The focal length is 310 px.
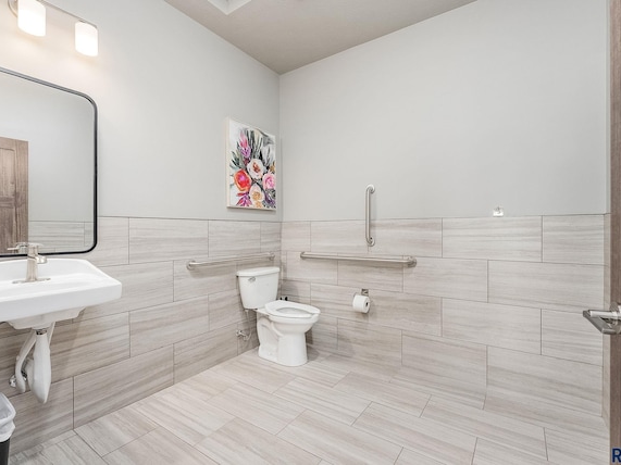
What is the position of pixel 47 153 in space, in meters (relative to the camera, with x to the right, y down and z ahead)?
(-1.34, -0.40, 1.61)

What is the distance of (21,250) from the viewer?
4.96 feet

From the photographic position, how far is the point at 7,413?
4.32 ft

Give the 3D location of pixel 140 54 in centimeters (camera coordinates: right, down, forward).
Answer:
(-106, -112, 197)

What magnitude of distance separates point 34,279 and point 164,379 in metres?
1.04

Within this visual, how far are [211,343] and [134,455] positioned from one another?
0.92m

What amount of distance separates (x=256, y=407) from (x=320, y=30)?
2.67 metres

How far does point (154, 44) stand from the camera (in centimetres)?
204

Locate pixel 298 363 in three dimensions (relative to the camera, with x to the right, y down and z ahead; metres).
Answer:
(-0.09, 1.02, 2.45)

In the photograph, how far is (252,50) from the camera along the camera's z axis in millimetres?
2645

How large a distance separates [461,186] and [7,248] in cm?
255

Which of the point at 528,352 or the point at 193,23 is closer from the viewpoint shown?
the point at 528,352

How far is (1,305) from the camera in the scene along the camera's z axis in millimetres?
1118

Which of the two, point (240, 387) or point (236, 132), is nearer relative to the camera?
point (240, 387)

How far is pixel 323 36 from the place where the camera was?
2443 millimetres

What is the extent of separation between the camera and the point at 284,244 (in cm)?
301

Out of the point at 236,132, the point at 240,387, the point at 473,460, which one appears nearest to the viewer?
the point at 473,460

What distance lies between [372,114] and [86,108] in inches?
74.9

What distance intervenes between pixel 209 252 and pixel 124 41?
4.70 ft

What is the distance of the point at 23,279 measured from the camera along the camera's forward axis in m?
1.48

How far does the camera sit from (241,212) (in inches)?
105

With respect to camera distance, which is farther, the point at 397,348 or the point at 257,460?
the point at 397,348

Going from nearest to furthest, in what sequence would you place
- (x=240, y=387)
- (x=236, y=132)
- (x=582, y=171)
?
(x=582, y=171), (x=240, y=387), (x=236, y=132)
